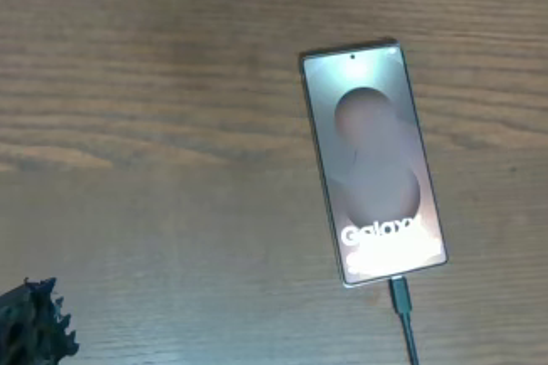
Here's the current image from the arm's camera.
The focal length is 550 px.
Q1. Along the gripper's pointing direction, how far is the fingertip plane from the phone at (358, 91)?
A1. I'd say 291 mm.

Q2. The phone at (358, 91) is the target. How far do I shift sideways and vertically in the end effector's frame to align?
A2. Move 25 mm right and 78 mm down.

